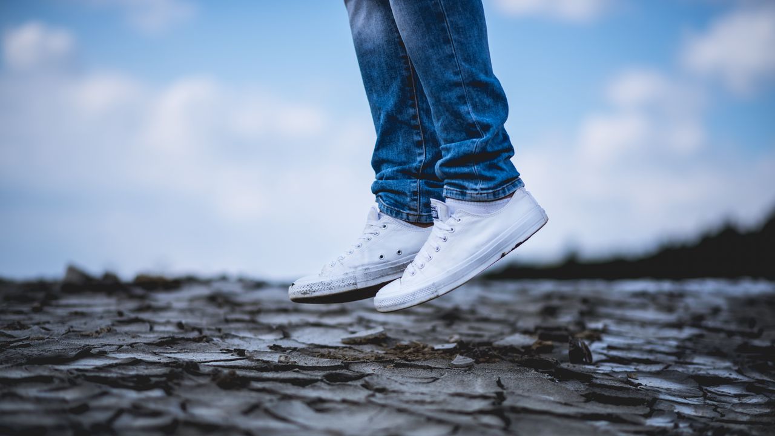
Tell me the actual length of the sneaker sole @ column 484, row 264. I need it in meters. Looks like 0.27 meters.
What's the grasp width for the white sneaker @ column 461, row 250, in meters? Just about 0.12 meters.
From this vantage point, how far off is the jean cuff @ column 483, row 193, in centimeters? Its depth is about 106 centimeters.
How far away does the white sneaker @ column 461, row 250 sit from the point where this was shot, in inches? That's 42 inches.
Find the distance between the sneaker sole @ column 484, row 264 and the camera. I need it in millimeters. It's about 1060 millimeters away.
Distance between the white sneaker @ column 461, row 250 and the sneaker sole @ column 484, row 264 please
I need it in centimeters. Best guess: 4 centimeters.
